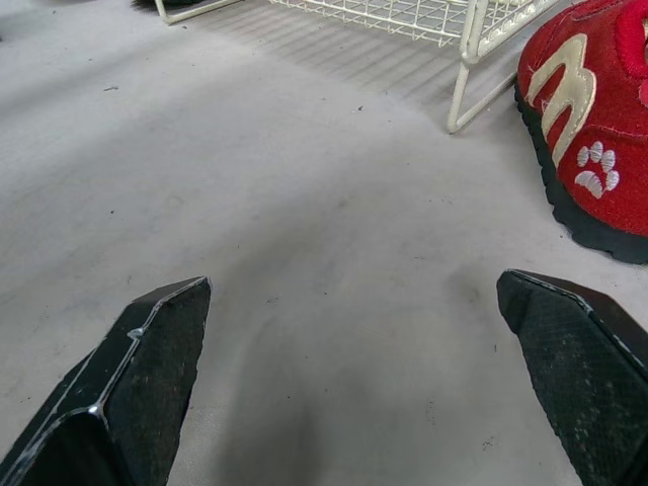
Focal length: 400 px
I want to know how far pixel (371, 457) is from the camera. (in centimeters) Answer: 9.1
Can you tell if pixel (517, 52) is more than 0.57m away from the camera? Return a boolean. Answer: False
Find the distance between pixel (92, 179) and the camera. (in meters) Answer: 0.164
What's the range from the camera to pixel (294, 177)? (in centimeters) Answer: 15.8
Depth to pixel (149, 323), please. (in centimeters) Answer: 7.0
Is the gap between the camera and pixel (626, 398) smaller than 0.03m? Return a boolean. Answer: False
